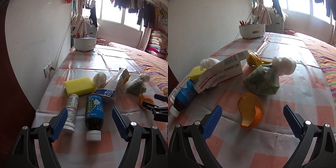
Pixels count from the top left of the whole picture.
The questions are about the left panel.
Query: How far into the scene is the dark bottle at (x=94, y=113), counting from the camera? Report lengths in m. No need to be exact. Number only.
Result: 0.15
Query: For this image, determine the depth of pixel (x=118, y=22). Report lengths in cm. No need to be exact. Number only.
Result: 188
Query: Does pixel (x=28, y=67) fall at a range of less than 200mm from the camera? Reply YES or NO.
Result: NO
